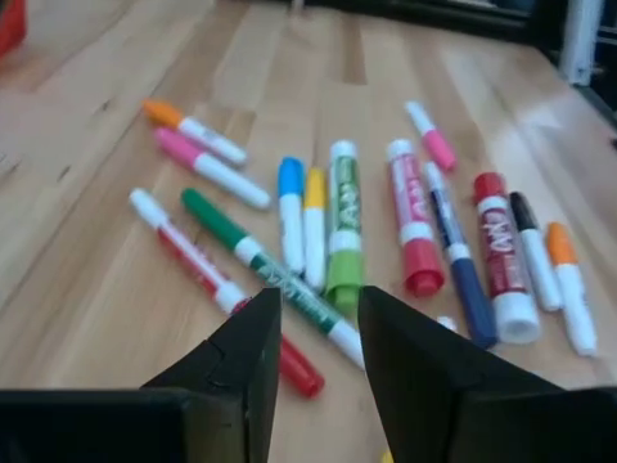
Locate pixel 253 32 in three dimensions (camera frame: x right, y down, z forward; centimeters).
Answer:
(-5.7, -20.4, 42.5)

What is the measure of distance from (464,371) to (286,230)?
0.151 m

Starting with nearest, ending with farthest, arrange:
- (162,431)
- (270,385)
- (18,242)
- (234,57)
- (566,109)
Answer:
1. (162,431)
2. (270,385)
3. (18,242)
4. (234,57)
5. (566,109)

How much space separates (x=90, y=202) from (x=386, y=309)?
0.588 ft

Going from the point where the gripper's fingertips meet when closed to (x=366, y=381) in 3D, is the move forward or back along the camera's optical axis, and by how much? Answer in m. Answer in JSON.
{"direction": "forward", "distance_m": 0.056}

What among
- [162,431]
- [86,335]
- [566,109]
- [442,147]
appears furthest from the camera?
[566,109]

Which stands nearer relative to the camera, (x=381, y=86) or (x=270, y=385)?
(x=270, y=385)

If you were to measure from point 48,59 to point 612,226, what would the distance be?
0.421 metres

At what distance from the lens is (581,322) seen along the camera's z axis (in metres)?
0.199

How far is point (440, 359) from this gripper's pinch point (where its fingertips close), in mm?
45

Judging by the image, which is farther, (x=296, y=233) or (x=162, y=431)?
(x=296, y=233)

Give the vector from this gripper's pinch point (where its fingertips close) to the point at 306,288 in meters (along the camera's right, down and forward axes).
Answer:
(-0.005, 0.005, 0.074)

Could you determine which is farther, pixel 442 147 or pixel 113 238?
pixel 442 147

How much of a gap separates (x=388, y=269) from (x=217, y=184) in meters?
0.106

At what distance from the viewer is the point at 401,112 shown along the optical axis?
34.6cm

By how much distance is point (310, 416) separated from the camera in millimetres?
151

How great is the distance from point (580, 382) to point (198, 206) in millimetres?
192

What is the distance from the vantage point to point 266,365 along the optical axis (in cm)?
7.6

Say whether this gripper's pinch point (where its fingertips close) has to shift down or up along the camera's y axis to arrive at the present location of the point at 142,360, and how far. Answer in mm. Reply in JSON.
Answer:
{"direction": "down", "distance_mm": 29}

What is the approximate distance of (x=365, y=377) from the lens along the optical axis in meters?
0.167

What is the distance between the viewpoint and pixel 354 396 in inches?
6.30

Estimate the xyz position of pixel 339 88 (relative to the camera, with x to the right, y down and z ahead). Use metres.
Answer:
(0.026, -0.123, 0.360)

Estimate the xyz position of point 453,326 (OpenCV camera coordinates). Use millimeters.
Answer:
(61, 40, 179)

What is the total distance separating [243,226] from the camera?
0.217 metres

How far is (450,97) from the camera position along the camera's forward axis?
1.262ft

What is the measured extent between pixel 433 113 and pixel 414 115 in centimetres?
3.3

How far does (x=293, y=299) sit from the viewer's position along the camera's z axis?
0.180 meters
